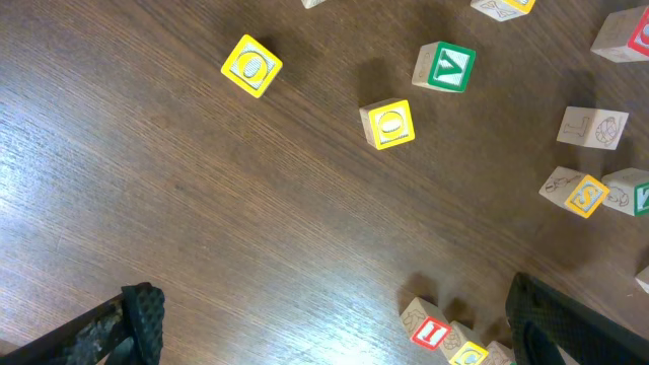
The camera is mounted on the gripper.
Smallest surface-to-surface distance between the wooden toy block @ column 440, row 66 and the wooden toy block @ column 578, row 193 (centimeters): 13.2 centimeters
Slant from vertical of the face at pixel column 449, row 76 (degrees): 90°
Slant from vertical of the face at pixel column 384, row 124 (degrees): 90°
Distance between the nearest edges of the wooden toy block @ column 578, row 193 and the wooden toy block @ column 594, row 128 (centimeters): 2.2 centimeters
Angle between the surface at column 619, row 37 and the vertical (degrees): 2°
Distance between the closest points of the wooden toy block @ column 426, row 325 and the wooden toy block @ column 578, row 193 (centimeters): 13.9 centimeters
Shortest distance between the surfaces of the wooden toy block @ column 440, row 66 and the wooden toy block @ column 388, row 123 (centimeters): 1.5 centimeters
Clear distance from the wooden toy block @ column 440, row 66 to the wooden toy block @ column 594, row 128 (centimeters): 11.0 centimeters
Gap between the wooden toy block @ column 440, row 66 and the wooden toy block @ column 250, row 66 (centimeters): 9.9 centimeters
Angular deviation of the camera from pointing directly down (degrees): 18°
